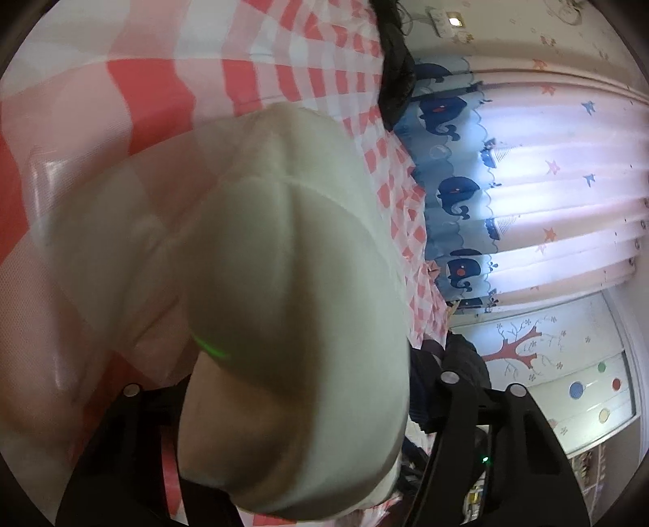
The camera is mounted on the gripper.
Q: Range to point <509, 223>? Roughly is fine. Spell it out.
A: One thousand fifty-seven millimetres.
Q: Less than 300 millimetres between the lens and point <402, 83>? Yes or no?
A: No.
Q: Need depth of point <493, 245> from the camera. Roughly is fine. Spell it out.
A: One thousand one hundred eighty millimetres.
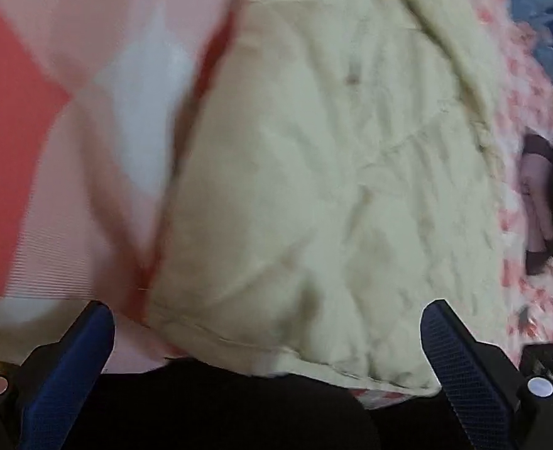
Q: Range to point <169, 267>? Roughly is fine. Spell it out.
A: One hundred thirty-two millimetres.
Q: Less than 300 millimetres between the lens and point <190, 308>? Yes or no?
A: Yes.
Q: Need depth of point <39, 348> from the camera. Roughly is fine. Spell it out.
A: Eighty millimetres.
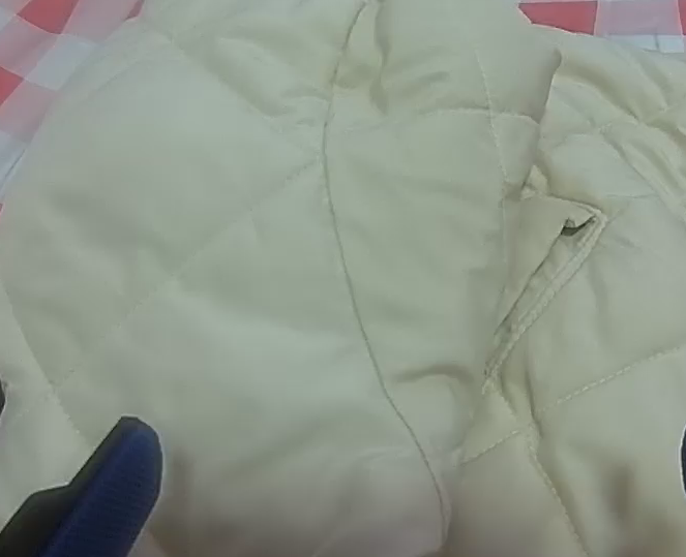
Q: Range to point <672, 321>? Roughly is fine. Spell it out.
A: One hundred sixty-six millimetres.
Q: Less than 200 millimetres between the lens and point <272, 412>? Yes or no?
A: Yes.
Q: Need depth of point <545, 517> from the camera. Roughly is fine. Spell it out.
A: One hundred forty-five millimetres.
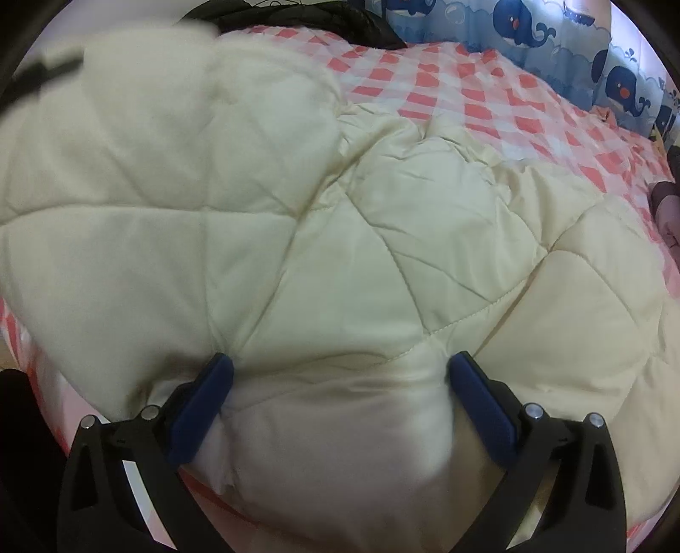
Q: Range to point <483, 109>? Roughly is fine. Spell it out.
A: Three hundred seventy-three millimetres.
Q: Less than 200 millimetres between the lens and point <451, 89>? Yes or no?
A: No.
Q: Need depth of point <512, 120> from the camera. Roughly is fine. Spell it out.
A: Three hundred forty-seven millimetres.
